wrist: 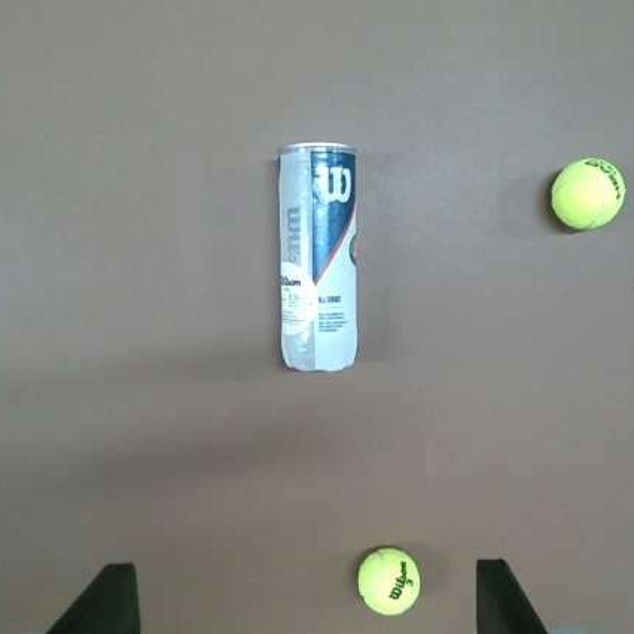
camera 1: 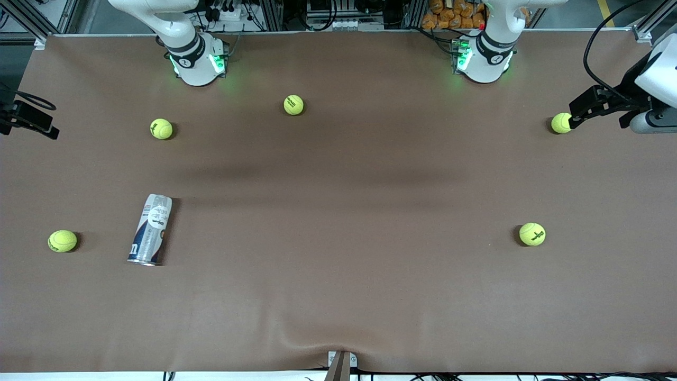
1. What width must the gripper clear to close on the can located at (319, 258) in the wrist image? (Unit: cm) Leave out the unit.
7.0
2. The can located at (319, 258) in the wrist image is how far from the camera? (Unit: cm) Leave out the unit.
52.4
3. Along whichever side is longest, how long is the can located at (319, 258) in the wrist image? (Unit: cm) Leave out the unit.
20.5
